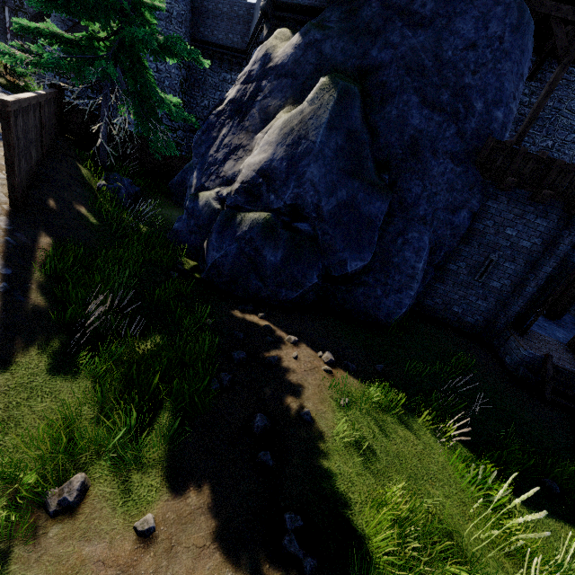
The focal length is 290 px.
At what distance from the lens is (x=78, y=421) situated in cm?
375

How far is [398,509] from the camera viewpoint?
3.71 m

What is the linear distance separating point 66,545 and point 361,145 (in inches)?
363

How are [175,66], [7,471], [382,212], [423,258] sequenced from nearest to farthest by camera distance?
[7,471], [382,212], [423,258], [175,66]

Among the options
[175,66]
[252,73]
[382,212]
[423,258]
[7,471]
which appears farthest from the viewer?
[175,66]

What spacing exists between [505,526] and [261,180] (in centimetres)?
802

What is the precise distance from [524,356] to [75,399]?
1102 centimetres

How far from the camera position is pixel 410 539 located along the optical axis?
3.54 m

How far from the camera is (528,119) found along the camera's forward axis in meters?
10.6

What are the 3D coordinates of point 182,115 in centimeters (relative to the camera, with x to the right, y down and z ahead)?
(-344, -565, 945)

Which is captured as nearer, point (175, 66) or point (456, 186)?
point (456, 186)

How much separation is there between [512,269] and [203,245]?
10002 mm

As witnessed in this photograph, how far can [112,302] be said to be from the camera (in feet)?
19.1

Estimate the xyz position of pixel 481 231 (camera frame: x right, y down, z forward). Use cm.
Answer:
(627, -182, 930)

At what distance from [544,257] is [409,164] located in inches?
207

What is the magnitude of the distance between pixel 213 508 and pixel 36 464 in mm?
2081

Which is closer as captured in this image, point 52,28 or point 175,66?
point 52,28

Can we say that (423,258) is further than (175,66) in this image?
No

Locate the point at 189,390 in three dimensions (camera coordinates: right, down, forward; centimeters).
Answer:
(-165, 173, 482)

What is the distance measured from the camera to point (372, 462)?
4.52m

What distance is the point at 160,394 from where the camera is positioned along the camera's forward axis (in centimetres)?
458

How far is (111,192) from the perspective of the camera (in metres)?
9.38

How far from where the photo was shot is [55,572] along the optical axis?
2.66 meters
